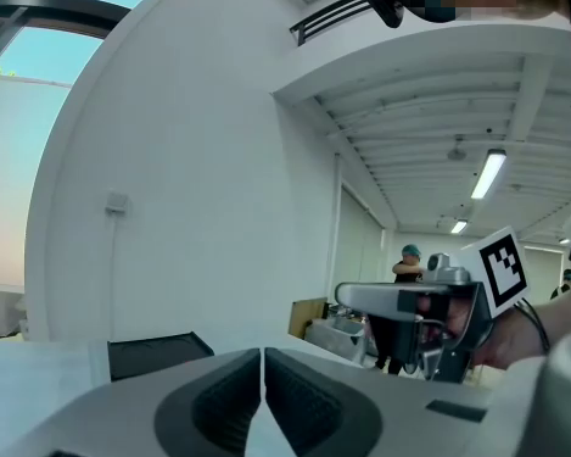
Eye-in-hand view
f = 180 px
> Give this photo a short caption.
Gripper's view of a white room
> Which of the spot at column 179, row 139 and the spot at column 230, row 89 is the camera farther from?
the spot at column 230, row 89
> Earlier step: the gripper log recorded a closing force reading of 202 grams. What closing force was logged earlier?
The logged closing force was 202 grams.
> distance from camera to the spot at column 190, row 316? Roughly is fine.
800 millimetres
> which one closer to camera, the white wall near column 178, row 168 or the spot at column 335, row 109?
the white wall near column 178, row 168
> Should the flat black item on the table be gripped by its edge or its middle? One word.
Edge
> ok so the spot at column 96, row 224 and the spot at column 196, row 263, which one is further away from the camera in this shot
the spot at column 196, row 263
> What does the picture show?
A wide-angle view from a gripper over a pale table shows a hand holding a device with a black-and-white marker, with a person standing in the background of a white room.
